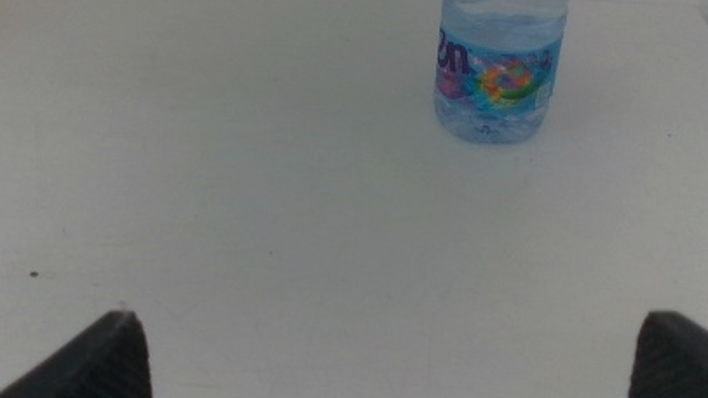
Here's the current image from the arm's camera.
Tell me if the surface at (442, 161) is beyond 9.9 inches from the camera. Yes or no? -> yes
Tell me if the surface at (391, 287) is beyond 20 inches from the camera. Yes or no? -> no
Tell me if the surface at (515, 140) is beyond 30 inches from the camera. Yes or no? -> no
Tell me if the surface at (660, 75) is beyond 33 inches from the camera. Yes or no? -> no
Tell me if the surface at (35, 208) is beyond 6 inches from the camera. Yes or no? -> yes
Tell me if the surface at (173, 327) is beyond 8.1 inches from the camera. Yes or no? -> yes
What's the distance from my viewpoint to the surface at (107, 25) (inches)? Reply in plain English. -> About 21.1 inches.
